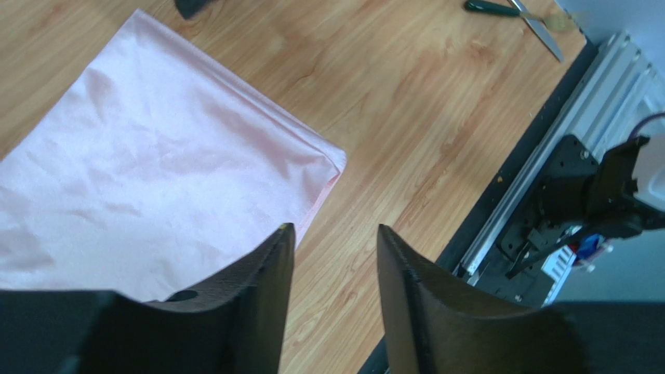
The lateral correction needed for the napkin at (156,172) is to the left.
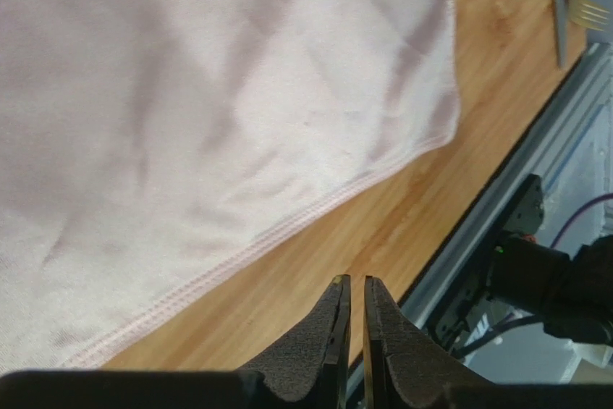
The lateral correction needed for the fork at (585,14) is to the right.
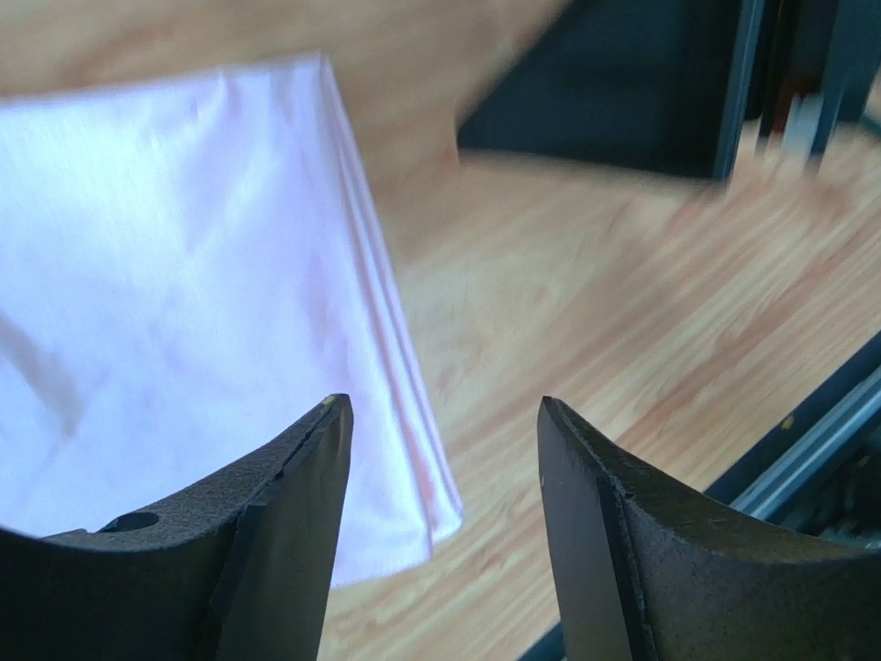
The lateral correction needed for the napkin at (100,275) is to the left.
